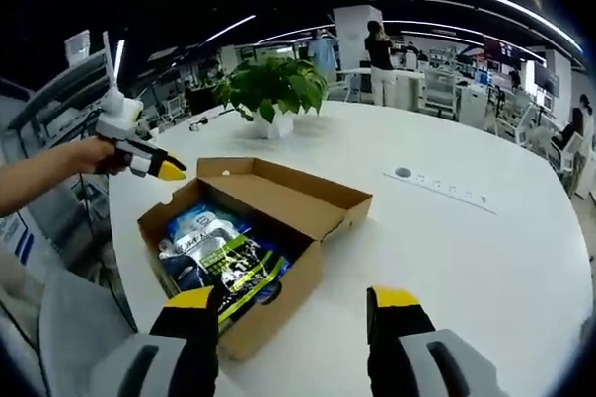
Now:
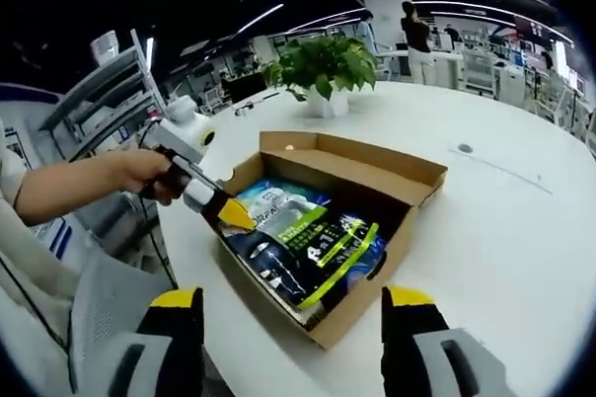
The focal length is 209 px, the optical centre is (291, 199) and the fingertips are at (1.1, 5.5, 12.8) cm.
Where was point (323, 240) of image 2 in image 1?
[237, 267]
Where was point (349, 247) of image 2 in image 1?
[258, 276]
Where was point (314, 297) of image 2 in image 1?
[223, 317]
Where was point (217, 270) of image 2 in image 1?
[159, 286]
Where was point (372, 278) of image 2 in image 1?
[268, 304]
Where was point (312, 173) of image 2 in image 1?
[236, 202]
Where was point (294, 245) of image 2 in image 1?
[213, 270]
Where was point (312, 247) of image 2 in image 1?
[227, 273]
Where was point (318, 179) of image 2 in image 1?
[242, 208]
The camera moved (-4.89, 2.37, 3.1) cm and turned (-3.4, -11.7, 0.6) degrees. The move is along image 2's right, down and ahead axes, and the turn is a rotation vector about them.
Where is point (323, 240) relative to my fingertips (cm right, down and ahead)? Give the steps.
In image 1: (237, 267)
Lens distortion: too large to triangulate
Estimated depth ~ 21.9 cm
Right of the camera ~ 3.5 cm
Down from the camera ~ 4.4 cm
From the fingertips = (right, down, depth) - fingertips = (3.5, 4.4, 21.9) - (1.1, 5.5, 12.8) = (2.4, -1.1, 9.1) cm
Between the fingers? no
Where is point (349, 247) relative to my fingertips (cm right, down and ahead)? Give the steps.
In image 1: (258, 276)
Lens distortion: too large to triangulate
Estimated depth ~ 20.2 cm
Right of the camera ~ 6.0 cm
Down from the camera ~ 4.9 cm
From the fingertips = (right, down, depth) - fingertips = (6.0, 4.9, 20.2) - (1.1, 5.5, 12.8) = (4.9, -0.6, 7.4) cm
Between the fingers? no
